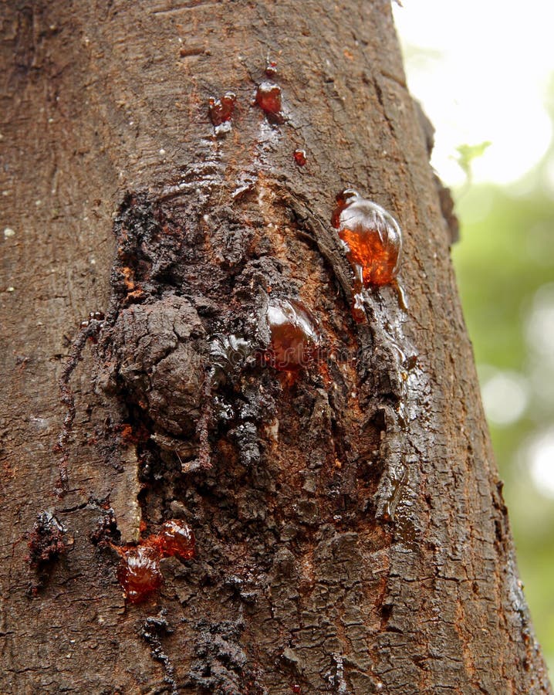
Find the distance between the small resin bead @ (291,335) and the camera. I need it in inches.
11.6 inches

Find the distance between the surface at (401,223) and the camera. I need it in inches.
13.1 inches

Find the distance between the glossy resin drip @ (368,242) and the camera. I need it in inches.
12.3 inches

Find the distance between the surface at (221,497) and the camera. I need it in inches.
11.5 inches

